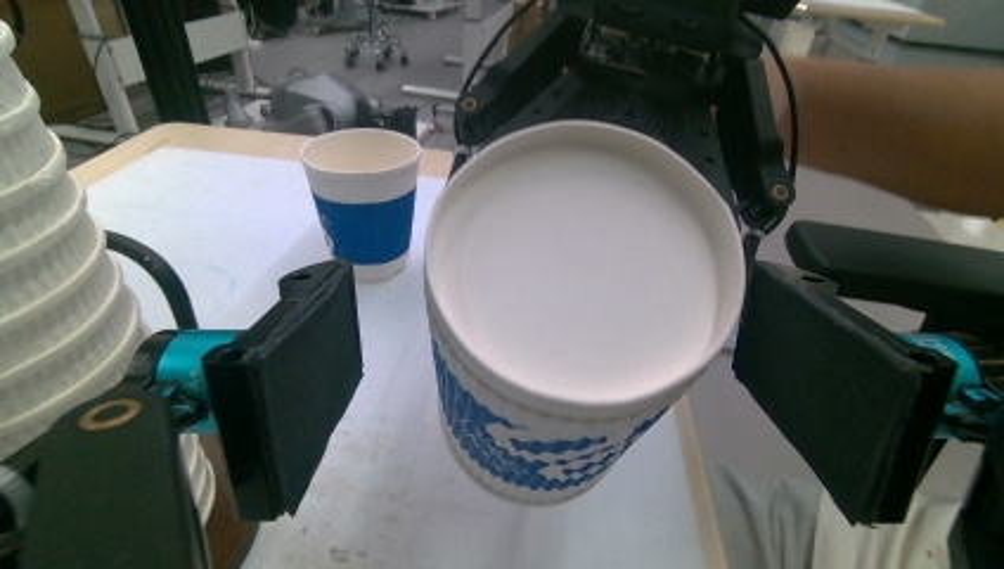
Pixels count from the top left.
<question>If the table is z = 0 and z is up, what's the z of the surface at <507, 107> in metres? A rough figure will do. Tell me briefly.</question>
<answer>Its height is 0.17 metres.</answer>
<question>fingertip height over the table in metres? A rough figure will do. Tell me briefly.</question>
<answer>I'd estimate 0.16 metres.</answer>
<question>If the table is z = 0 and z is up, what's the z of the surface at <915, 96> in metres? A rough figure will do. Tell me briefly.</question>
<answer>It's 0.17 metres up.</answer>
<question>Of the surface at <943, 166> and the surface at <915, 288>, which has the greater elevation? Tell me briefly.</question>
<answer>The surface at <943, 166> is higher.</answer>
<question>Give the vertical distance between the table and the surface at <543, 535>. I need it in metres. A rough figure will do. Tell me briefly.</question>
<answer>Its height is 0.00 metres.</answer>
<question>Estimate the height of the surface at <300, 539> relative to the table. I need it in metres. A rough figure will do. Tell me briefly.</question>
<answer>It's 0.00 metres up.</answer>
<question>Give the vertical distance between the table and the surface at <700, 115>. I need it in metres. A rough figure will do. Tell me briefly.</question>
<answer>Its height is 0.18 metres.</answer>
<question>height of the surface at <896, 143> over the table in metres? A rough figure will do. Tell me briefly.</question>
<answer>Its height is 0.14 metres.</answer>
